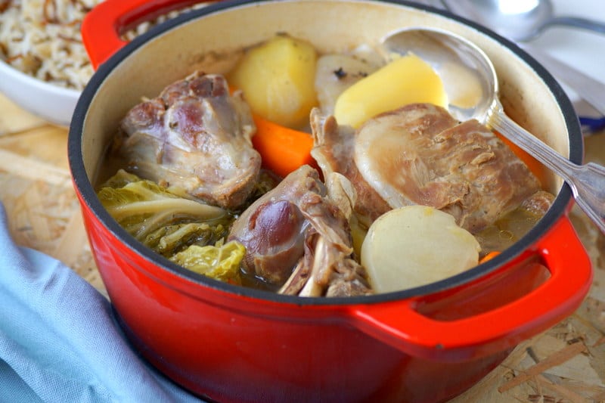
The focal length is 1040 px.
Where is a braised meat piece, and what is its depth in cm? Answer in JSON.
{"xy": [426, 165], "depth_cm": 51.3}
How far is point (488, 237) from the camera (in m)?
0.511
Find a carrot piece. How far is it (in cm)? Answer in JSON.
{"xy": [282, 147], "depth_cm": 55.7}
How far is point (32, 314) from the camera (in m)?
0.513
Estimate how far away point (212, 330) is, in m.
0.436
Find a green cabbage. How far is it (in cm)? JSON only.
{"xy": [174, 225], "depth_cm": 50.5}
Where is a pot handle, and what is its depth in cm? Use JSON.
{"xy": [492, 320], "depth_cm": 40.7}
